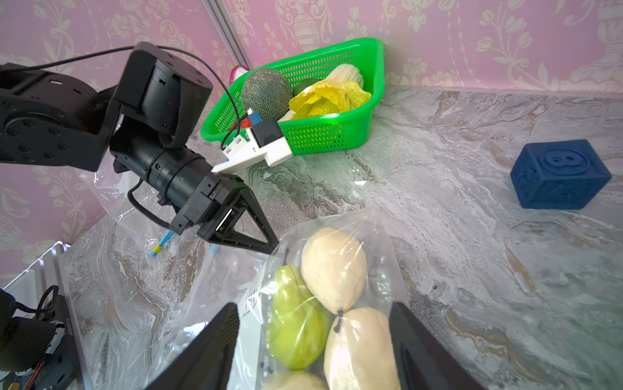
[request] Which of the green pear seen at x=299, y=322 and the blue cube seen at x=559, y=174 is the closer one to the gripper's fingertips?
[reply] The green pear.
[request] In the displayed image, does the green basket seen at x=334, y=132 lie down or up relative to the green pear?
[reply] Up.
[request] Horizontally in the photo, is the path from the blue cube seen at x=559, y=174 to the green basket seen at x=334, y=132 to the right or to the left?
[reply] Left.
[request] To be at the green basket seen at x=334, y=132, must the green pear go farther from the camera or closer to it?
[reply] Farther.
